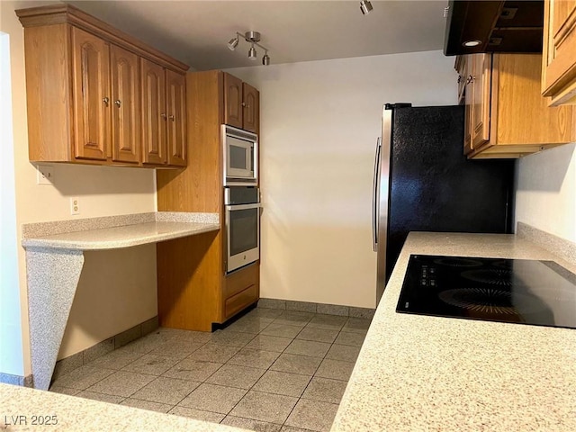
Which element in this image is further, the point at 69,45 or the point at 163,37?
the point at 163,37

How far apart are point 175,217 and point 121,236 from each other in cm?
100

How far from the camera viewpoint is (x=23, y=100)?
2285mm

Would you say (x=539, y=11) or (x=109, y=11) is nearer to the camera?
(x=539, y=11)

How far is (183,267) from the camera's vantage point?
3.44 metres

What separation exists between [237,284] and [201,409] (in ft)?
4.98

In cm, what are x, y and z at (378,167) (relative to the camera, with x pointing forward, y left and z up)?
(289, -64, 34)

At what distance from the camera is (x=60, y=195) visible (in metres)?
2.55

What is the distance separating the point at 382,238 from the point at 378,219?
0.13m

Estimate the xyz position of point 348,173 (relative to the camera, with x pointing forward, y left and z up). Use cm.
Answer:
(373, -55, 39)

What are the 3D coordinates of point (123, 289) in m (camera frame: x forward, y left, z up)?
(3.13, 1.26, -0.56)

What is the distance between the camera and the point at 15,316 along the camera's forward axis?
7.64ft

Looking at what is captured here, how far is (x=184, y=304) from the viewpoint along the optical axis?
3445 millimetres

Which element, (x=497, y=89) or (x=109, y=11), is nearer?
(x=497, y=89)

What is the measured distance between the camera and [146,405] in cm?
221

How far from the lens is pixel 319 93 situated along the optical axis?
12.4ft

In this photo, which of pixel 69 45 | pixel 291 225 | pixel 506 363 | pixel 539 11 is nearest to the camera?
pixel 506 363

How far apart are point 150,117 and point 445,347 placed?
2647 mm

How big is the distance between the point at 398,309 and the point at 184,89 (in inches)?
111

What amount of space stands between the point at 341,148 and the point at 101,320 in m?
2.42

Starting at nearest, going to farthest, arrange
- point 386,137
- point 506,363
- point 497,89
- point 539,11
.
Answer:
point 506,363 < point 539,11 < point 497,89 < point 386,137

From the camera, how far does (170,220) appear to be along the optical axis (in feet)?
11.3

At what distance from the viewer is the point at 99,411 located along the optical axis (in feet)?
1.94
